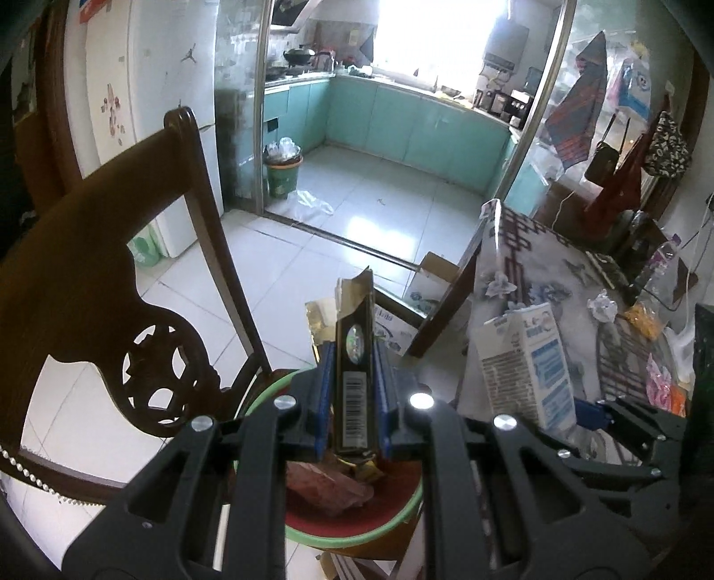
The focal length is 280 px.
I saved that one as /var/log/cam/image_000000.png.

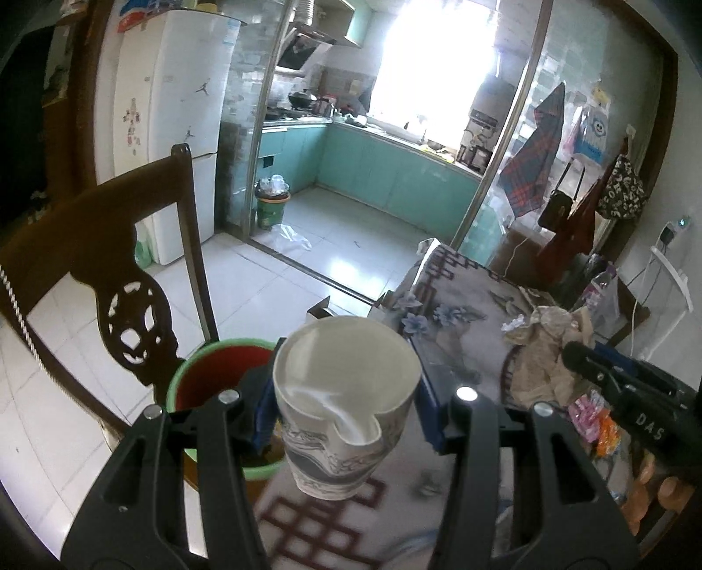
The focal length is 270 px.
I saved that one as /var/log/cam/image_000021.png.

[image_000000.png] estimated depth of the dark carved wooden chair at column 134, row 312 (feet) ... 0.7
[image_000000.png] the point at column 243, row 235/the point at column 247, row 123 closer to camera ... point at column 247, row 123
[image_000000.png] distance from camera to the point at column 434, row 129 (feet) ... 7.1
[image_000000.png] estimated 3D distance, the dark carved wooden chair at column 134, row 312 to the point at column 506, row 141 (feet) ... 8.7
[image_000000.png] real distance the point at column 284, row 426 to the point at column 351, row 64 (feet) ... 10.1
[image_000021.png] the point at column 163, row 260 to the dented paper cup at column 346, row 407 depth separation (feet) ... 4.2
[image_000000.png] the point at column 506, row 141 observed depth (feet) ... 6.4
